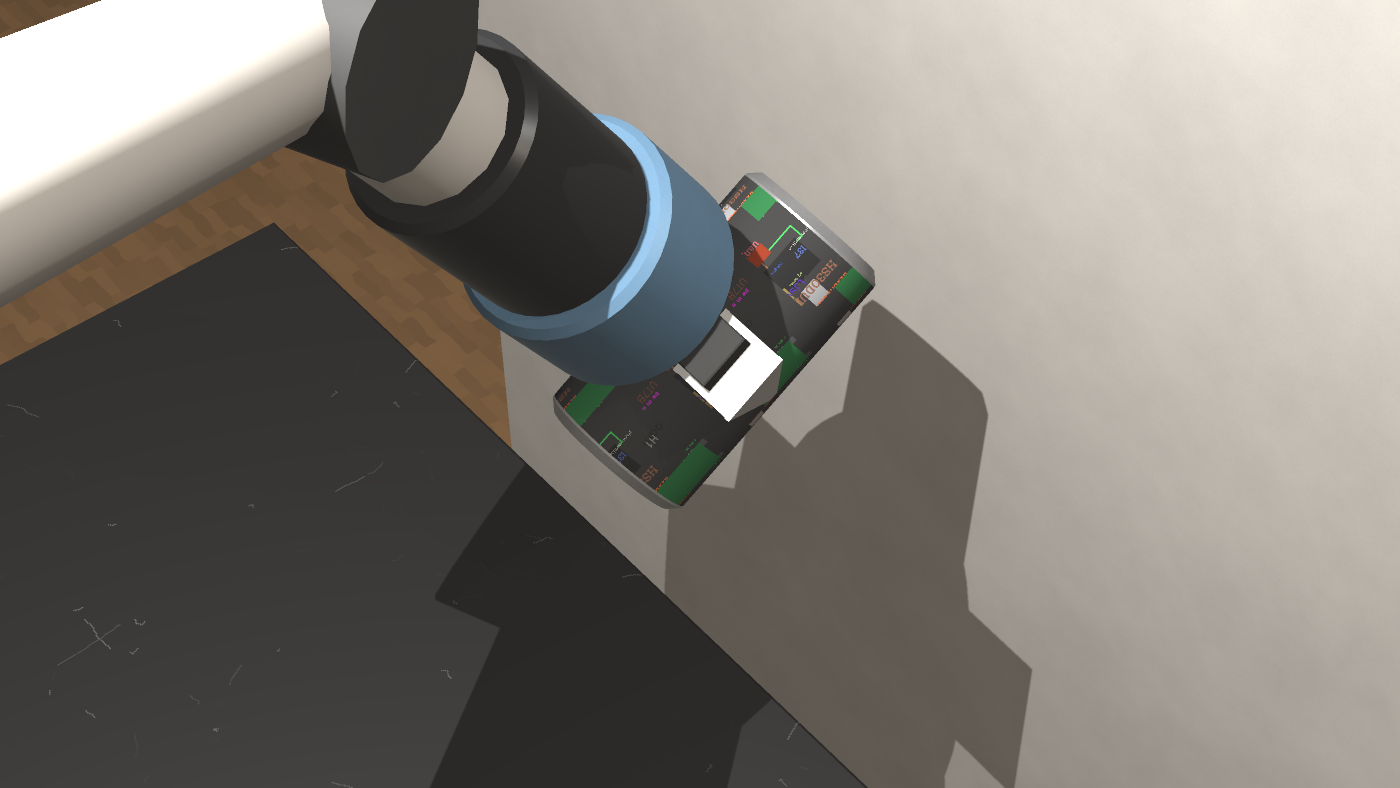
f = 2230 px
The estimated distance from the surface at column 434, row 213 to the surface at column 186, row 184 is 15.6 cm.
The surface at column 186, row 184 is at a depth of 52.7 cm.
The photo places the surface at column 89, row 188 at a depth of 48.0 cm.
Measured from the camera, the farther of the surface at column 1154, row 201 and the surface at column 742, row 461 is the surface at column 742, row 461.
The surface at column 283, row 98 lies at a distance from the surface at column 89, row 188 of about 9.3 cm.
